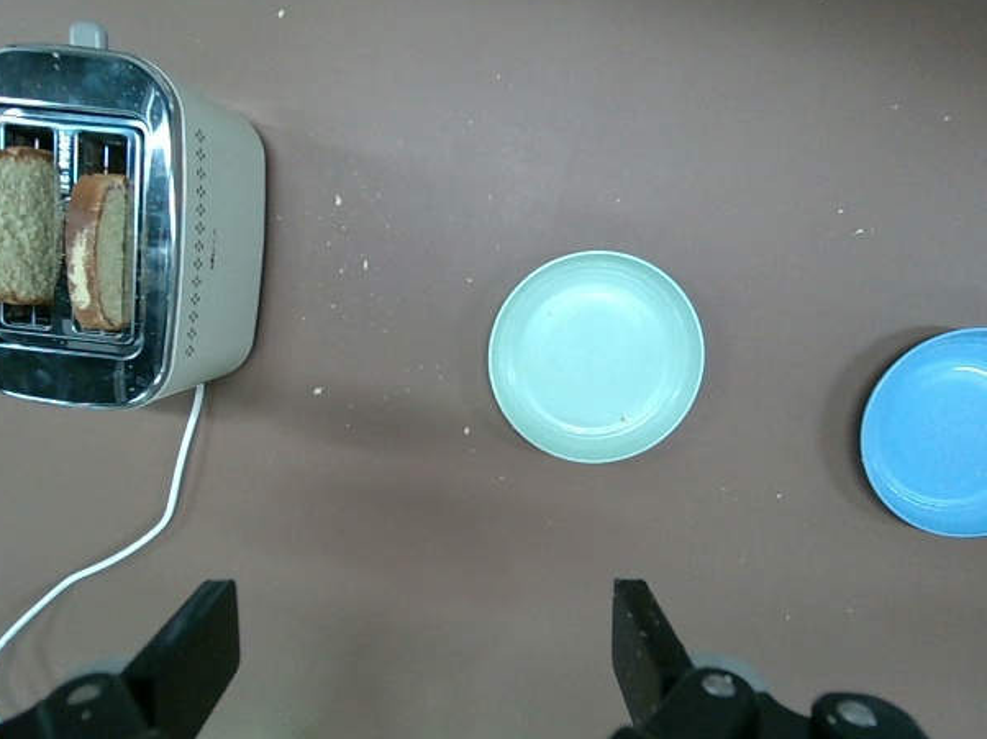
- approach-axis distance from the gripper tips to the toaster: 274 millimeters
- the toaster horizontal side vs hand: left
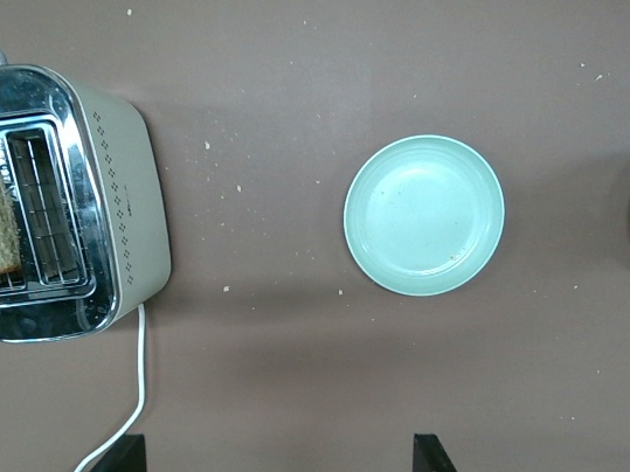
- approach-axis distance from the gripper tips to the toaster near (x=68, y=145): 240 millimeters
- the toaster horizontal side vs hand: left
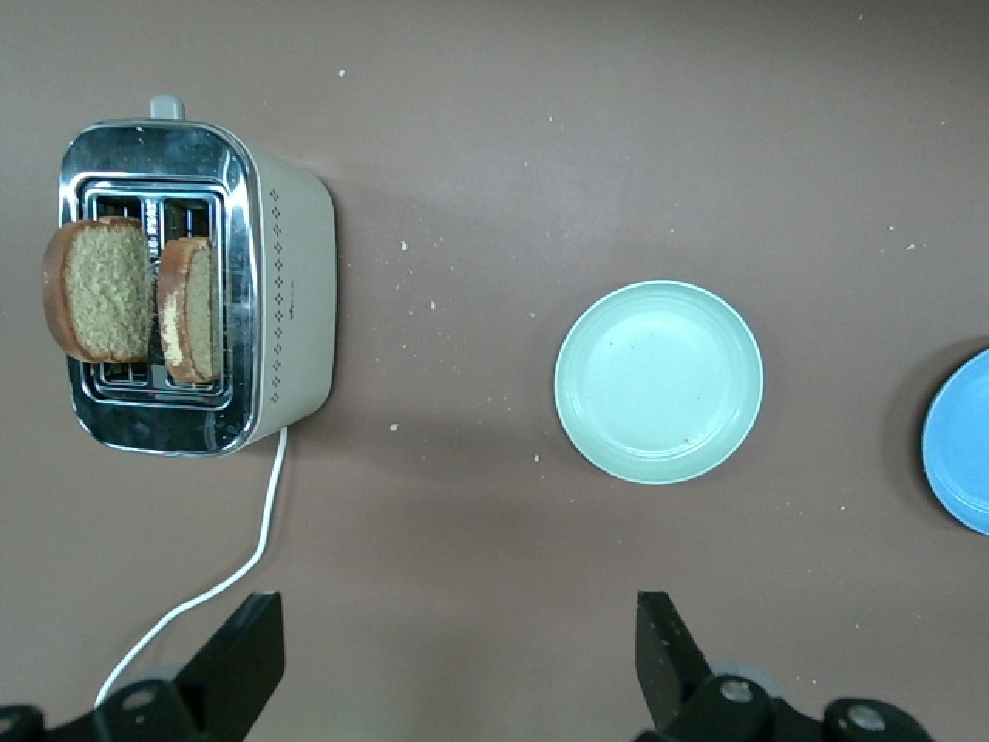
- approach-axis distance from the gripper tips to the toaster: 274 millimeters
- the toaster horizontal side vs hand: left
